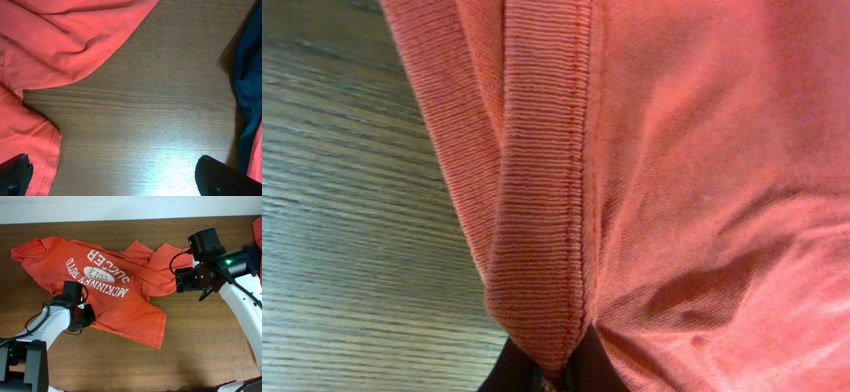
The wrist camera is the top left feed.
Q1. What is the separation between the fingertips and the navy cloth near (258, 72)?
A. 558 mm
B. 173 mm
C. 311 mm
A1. C

